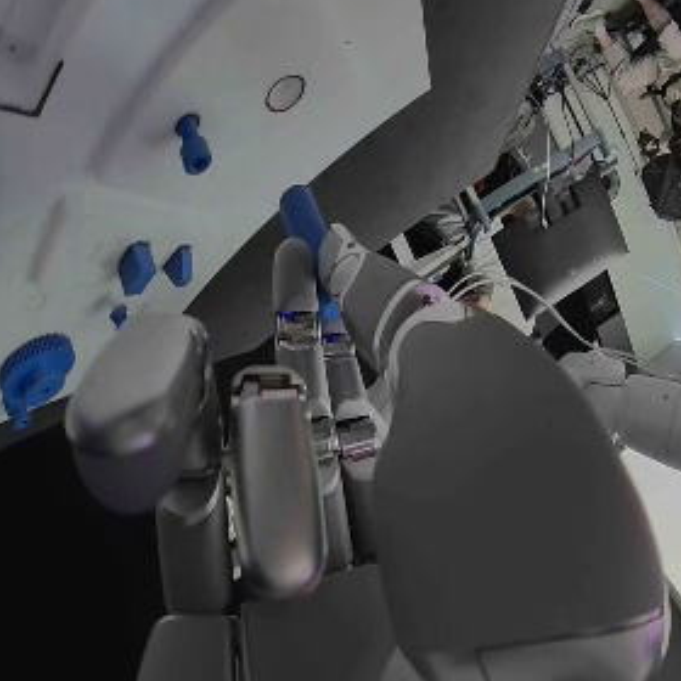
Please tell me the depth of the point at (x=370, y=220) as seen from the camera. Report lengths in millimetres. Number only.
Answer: 452
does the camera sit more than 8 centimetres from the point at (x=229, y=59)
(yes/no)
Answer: Yes.
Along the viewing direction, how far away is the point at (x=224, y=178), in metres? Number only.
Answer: 0.189
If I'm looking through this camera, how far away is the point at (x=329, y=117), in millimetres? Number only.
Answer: 196
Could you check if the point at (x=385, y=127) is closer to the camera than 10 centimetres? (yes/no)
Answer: No.
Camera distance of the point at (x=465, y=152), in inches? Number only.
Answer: 15.5
